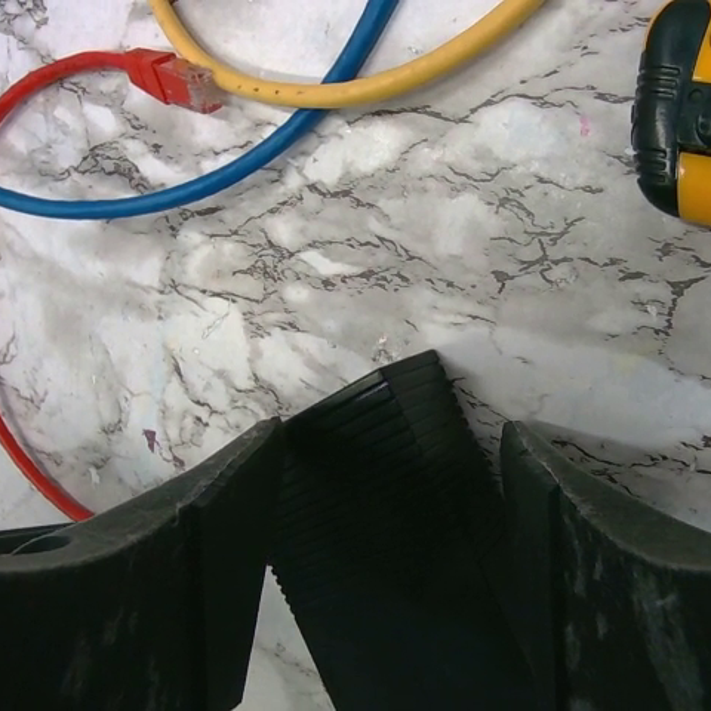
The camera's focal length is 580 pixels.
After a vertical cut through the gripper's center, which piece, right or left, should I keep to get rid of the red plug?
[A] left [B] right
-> [B] right
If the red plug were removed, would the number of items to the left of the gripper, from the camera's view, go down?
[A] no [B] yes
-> [B] yes
